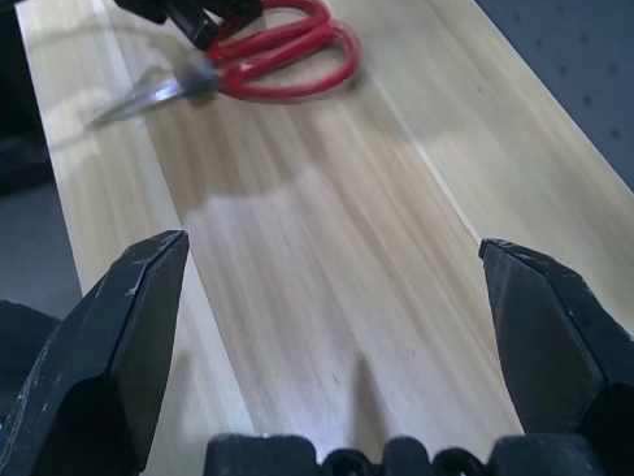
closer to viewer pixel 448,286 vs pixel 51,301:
pixel 448,286
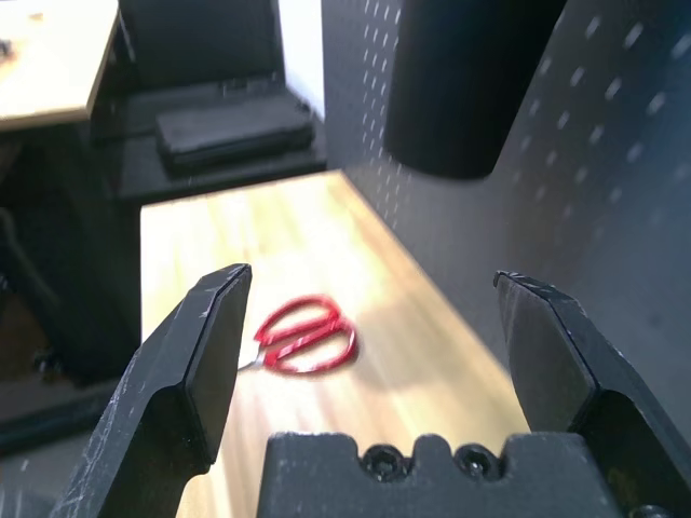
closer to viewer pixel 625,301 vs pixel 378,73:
pixel 625,301
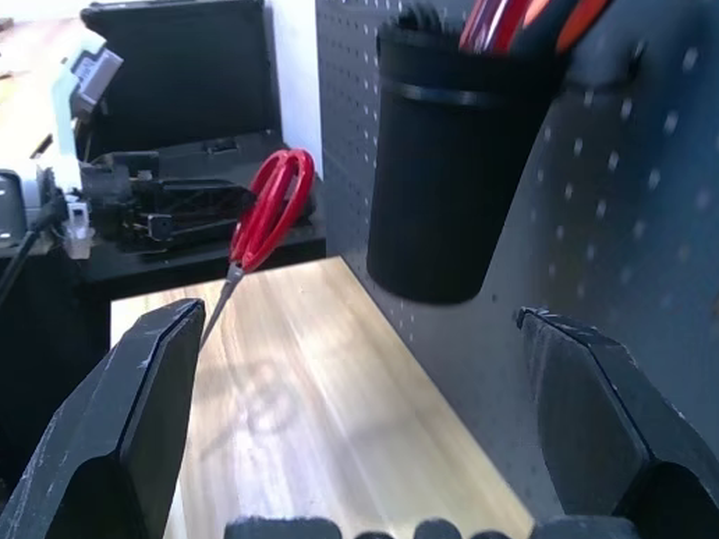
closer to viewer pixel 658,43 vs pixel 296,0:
pixel 658,43
